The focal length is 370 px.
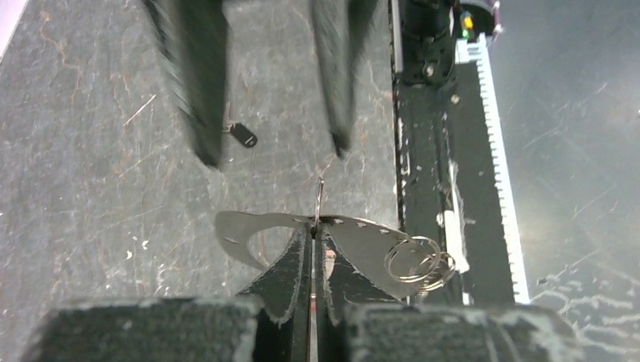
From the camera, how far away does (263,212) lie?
474 millimetres

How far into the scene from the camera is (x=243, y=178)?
0.50m

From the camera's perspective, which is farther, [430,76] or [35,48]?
[35,48]

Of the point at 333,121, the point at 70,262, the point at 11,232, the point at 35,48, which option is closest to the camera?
the point at 333,121

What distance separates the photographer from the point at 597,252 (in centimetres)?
39.4

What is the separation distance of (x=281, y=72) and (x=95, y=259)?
0.37 meters

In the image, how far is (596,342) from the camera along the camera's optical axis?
363 mm

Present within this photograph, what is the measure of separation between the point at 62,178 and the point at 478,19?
2.175 ft

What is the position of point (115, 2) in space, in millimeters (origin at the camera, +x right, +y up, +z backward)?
(-384, 335, -683)

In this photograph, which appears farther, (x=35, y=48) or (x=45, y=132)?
(x=35, y=48)

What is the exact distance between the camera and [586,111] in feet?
1.50

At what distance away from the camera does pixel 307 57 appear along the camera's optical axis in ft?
1.84

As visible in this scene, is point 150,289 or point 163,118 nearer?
point 150,289

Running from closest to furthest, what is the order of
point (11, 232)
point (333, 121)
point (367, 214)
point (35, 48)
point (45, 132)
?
point (333, 121)
point (367, 214)
point (11, 232)
point (45, 132)
point (35, 48)

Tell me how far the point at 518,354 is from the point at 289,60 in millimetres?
574

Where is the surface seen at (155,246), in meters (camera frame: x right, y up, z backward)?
(-0.215, -0.085, -0.478)

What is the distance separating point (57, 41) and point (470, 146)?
2.398ft

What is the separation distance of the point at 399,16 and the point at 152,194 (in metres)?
0.45

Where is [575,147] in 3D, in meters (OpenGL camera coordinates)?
(0.310, 0.041, -0.443)

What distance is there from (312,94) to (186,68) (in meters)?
0.45

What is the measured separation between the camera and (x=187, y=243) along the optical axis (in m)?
0.47

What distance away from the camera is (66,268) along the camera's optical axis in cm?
48.5

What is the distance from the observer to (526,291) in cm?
39.1
